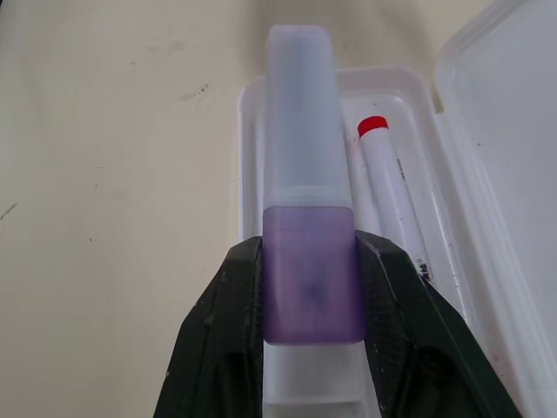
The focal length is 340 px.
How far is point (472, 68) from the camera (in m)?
0.150
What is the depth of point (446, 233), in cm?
14.9
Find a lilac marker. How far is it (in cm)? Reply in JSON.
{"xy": [310, 266], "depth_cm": 8.7}
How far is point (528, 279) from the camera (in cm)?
13.0
